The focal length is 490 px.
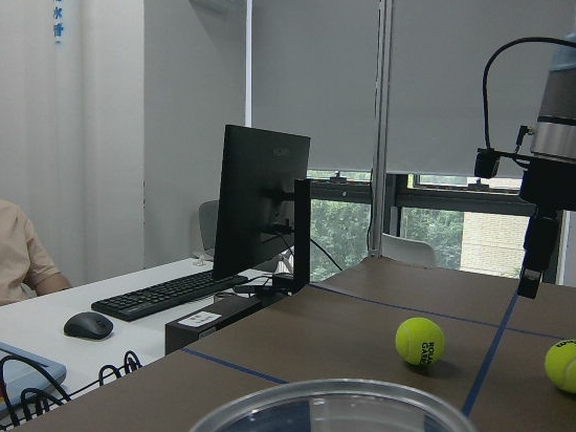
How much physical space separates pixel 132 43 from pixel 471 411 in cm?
212.3

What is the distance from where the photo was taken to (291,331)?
0.815 metres

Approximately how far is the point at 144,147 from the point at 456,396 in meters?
1.919

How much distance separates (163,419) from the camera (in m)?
0.544

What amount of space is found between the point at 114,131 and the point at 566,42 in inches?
82.22

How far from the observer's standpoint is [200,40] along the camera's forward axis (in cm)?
251.2

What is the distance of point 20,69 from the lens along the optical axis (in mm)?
2319

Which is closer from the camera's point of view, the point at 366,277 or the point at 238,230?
the point at 238,230

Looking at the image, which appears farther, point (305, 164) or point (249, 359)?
point (305, 164)

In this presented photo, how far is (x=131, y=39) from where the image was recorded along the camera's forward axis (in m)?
2.202

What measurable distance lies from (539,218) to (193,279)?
3.410 feet

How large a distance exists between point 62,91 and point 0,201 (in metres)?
0.897

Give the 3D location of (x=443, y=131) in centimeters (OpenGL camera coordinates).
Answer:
(78.5, 42.6, -245.0)

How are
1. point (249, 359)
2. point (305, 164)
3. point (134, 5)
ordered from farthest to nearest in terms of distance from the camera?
point (134, 5)
point (305, 164)
point (249, 359)

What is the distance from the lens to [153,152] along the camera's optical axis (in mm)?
2289

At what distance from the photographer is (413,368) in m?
0.695

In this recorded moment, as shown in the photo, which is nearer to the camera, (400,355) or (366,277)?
(400,355)

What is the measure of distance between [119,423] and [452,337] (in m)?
0.543

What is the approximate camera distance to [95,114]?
2.331 m

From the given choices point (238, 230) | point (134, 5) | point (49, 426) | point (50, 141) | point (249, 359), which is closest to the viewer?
point (49, 426)

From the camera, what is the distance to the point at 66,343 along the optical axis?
0.977m

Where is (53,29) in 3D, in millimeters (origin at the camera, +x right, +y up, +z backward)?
(-1092, 868, -2261)

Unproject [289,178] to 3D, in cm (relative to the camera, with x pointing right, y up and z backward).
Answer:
(0.4, 9.7, -127.2)
